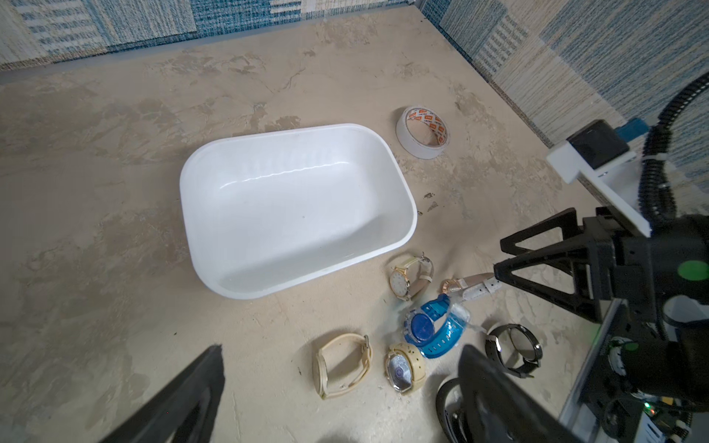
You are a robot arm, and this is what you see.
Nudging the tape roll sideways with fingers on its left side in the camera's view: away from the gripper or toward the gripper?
Away from the gripper
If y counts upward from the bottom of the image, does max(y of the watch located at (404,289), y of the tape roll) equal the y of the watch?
No
